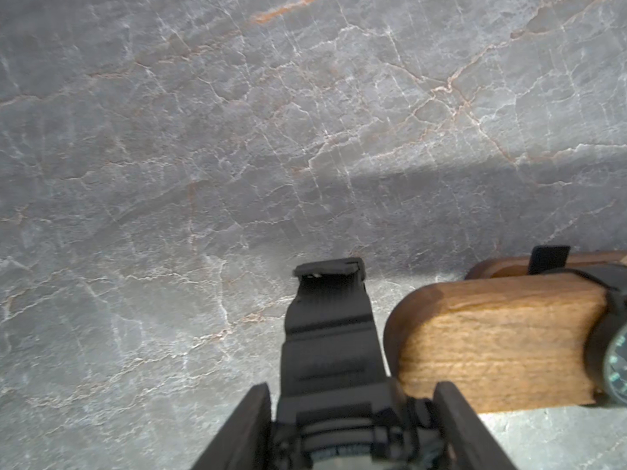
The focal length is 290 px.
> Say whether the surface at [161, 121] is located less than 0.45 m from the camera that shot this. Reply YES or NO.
YES.
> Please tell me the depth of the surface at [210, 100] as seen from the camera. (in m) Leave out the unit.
0.199
